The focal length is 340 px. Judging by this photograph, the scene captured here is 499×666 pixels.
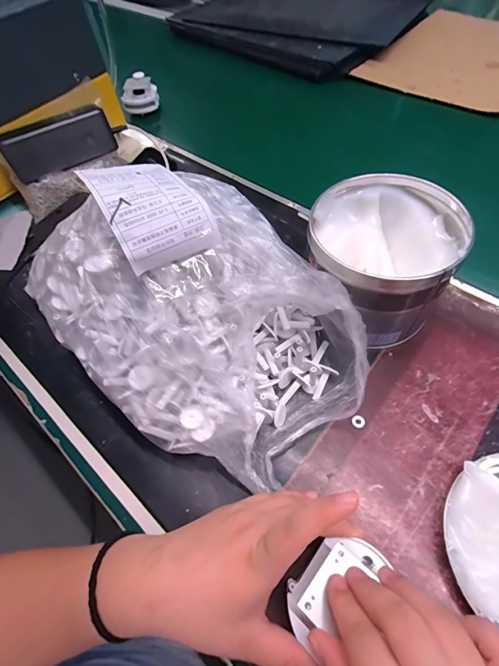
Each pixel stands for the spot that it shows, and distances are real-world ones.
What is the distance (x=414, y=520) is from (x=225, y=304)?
218 mm

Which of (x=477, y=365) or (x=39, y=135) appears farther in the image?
(x=39, y=135)

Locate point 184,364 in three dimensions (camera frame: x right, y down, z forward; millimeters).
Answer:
(-52, 25, 268)

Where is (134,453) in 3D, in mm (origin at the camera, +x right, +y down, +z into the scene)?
(-101, 105, 293)

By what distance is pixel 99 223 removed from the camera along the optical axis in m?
0.256

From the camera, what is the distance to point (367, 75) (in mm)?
623

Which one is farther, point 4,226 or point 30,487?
point 30,487

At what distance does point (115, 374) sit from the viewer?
10.56 inches

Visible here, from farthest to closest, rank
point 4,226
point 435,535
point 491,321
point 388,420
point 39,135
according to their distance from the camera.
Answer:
point 4,226
point 39,135
point 491,321
point 388,420
point 435,535

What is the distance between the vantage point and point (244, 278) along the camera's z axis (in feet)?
0.875

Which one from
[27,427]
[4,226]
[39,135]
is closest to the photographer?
[39,135]

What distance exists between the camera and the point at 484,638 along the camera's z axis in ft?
0.515

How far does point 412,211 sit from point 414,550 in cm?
27.9

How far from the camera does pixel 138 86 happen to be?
1.907 feet

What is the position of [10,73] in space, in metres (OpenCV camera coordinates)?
(-0.350, -0.380, 0.491)

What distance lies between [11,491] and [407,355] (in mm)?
1551

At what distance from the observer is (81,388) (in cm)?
32.6

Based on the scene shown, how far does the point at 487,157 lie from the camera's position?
1.945 ft

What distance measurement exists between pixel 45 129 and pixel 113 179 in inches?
9.56

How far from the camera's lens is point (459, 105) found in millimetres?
559

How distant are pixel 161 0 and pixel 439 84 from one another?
2.647ft

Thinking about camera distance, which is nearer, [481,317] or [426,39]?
[481,317]

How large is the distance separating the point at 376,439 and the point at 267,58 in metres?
0.732
